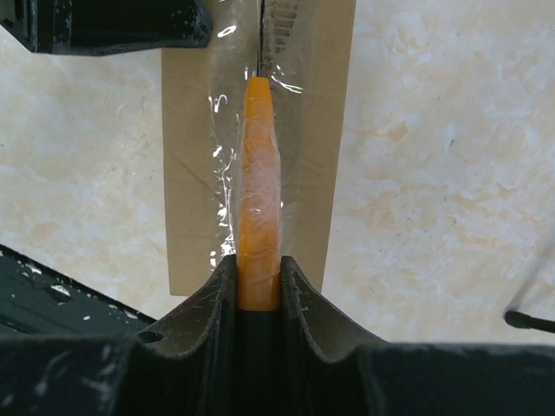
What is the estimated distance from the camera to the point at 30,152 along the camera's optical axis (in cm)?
29.3

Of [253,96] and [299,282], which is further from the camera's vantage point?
[253,96]

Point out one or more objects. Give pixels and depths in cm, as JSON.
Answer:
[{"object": "orange utility knife", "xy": [259, 173], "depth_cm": 13.8}]

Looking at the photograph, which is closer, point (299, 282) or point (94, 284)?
point (299, 282)

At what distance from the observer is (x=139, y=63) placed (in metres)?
0.29

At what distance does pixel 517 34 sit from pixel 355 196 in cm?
20.1

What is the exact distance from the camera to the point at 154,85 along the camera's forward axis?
0.29 metres

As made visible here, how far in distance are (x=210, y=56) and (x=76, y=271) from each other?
0.819 feet

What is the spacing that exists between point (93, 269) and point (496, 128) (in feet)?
1.31

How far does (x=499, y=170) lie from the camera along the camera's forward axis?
37.6 cm

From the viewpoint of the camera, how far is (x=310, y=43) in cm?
18.6

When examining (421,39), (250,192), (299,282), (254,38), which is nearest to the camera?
(299,282)

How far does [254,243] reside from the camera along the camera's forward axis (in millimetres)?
128

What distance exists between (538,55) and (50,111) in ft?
1.39

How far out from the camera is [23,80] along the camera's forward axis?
0.907 ft

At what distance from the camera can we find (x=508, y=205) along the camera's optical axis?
1.283 feet

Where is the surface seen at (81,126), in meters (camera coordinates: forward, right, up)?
(0.294, -0.156, 0.064)

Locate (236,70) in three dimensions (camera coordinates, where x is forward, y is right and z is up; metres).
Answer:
(0.181, -0.020, 0.066)
